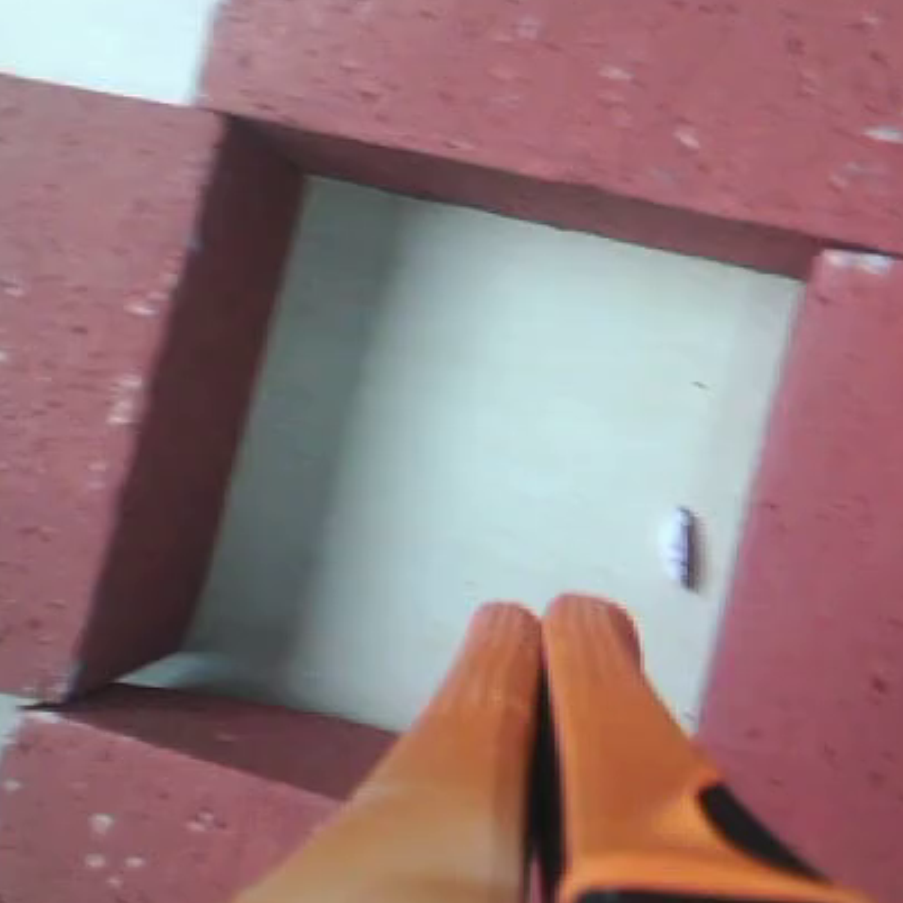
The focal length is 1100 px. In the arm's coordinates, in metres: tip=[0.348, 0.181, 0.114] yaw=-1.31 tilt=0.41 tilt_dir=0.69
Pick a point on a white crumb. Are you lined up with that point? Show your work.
White crumb: at (683, 549)
Spot straight below the gripper: (638, 537)
Gap right in the image ≈ 0.010 m
Gap up in the image ≈ -0.002 m
Image right, in the arm's axes = (cos(yaw), sin(yaw)) = (cos(-1.31), sin(-1.31)) = (0.258, -0.966)
Image up, in the arm's axes = (-sin(yaw), cos(yaw)) = (0.966, 0.258)
Move = gap right × image right + gap up × image up = 0.010 × (0.258, -0.966) + (-0.002) × (0.966, 0.258) = (0.001, -0.010) m
Goal = tip + move = (0.348, 0.181) + (0.001, -0.010) = (0.349, 0.171) m
Length of the move = √(0.001² + (-0.010)²) = 0.010 m
Lined up (within 0.02 m)? 0.010 < 0.02, so yes
